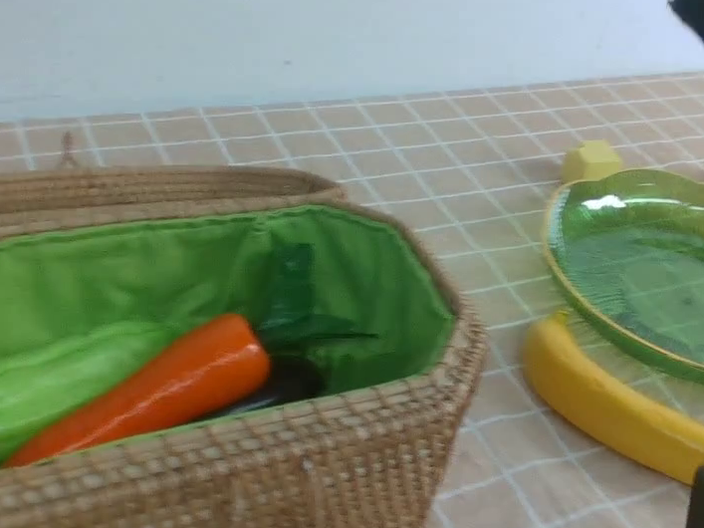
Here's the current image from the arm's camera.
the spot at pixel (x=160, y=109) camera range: 80.1 cm
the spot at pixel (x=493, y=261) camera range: 67.7 cm
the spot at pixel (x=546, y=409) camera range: 55.3 cm
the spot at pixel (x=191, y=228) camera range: 44.4 cm
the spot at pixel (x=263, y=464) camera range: 33.3 cm
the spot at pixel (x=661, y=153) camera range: 85.8 cm
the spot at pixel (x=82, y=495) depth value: 30.9 cm
